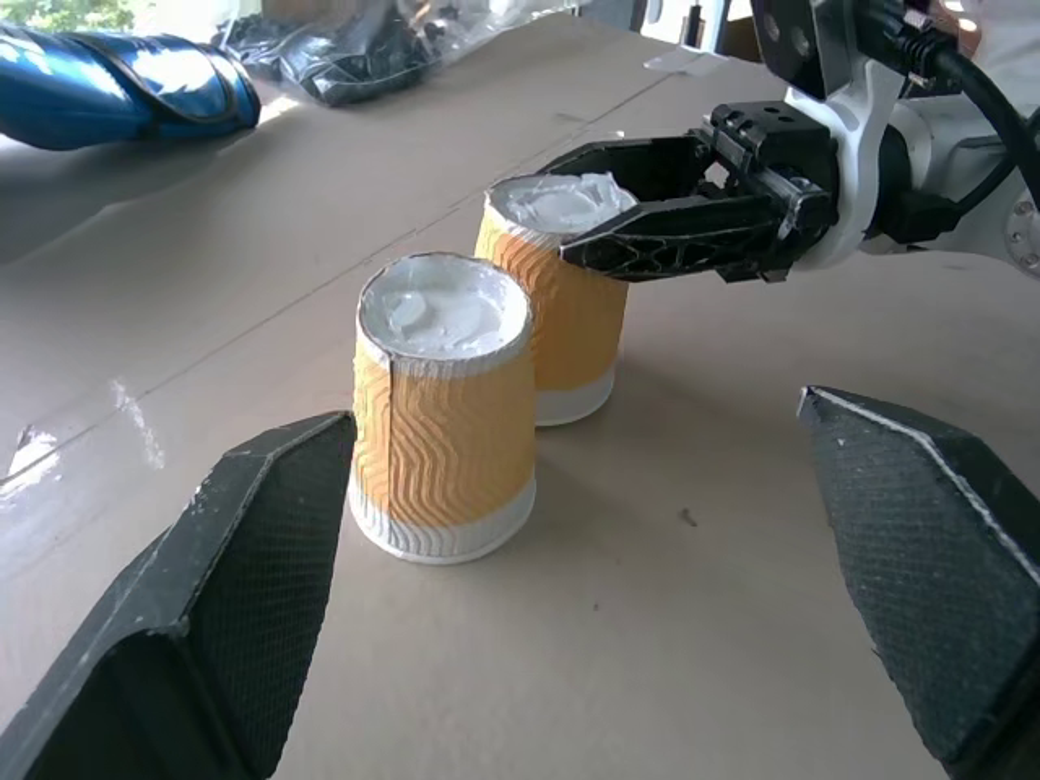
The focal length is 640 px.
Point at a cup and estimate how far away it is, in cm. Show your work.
Location: (442, 472)
Edge pixels: (442, 254), (442, 563)
Apparent size = 563 - 254 = 309 px
Actual size ≈ 10.3 cm
Depth = focal length * actual size / apparent size = 640 * 10.3 / 309 = 21.3 cm
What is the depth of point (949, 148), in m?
0.234
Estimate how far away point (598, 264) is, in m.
0.219
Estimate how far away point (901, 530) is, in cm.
7.6
